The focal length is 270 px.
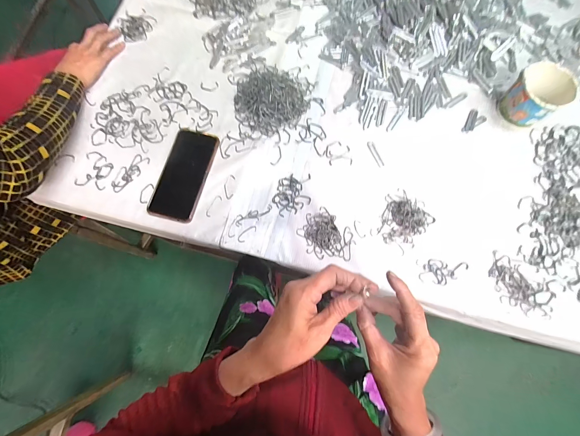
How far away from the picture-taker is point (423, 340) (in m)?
0.254

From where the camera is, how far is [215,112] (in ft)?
1.715

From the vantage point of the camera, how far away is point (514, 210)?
1.604 ft

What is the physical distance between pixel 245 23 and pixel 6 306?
4.881 ft

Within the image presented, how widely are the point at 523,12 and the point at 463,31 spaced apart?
0.608 feet

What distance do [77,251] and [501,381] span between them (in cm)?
220.0

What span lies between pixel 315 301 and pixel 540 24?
0.813m

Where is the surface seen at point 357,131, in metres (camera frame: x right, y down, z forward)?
(0.130, -0.166, 0.519)

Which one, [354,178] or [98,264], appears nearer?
[354,178]

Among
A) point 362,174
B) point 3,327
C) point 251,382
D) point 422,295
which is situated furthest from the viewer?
point 3,327

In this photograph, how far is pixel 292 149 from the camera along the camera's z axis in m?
0.506

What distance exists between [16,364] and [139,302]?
53.6 cm

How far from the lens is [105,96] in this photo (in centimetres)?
52.7

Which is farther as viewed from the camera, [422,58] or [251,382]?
[422,58]

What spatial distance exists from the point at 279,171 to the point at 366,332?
311 mm

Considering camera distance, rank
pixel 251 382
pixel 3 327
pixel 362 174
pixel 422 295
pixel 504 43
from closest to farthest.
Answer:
pixel 251 382 → pixel 422 295 → pixel 362 174 → pixel 504 43 → pixel 3 327

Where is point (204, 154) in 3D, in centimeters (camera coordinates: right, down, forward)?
(-15.6, -11.5, 49.1)

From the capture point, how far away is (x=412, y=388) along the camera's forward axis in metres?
0.266

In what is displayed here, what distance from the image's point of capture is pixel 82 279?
1215 mm

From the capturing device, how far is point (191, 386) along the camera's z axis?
26.8 cm

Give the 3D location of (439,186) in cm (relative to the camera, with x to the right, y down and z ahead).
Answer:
(27.2, -5.7, 49.2)

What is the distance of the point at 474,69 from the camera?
0.559 meters

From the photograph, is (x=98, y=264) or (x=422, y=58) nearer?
(x=422, y=58)
